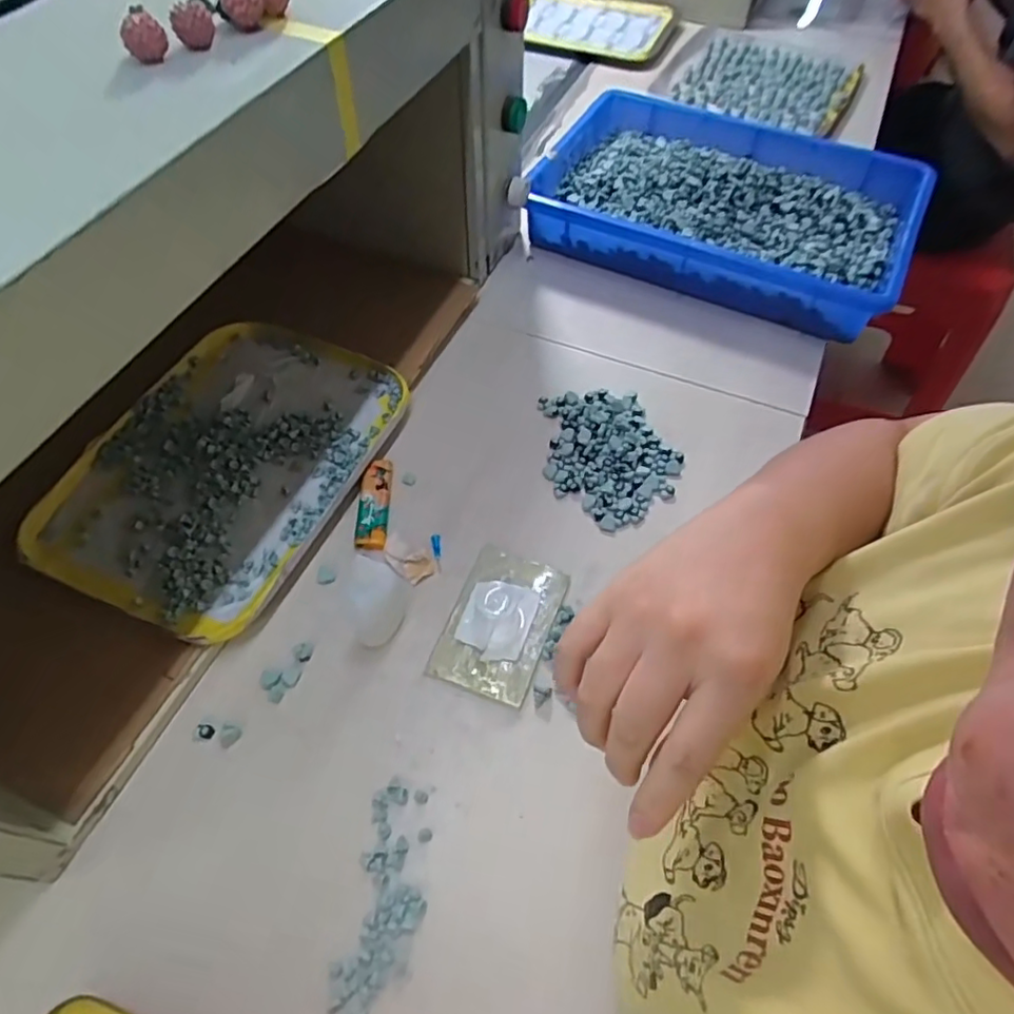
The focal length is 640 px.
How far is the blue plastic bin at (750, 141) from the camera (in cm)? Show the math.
Endpoints: (532, 169), (910, 263)
True size: about 41.8 cm
Apparent size = sqrt((910 - 532)^2 + (263 - 169)^2) = 390 px
Distance = focal length * true size / apparent size = 640 * 41.8 / 390 = 68.6 cm
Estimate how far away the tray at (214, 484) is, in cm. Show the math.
Endpoints: (311, 337), (111, 606)
True size: about 26.7 cm
Apparent size = sqrt((311 - 111)^2 + (606 - 337)^2) = 335 px
Distance = focal length * true size / apparent size = 640 * 26.7 / 335 = 51.0 cm
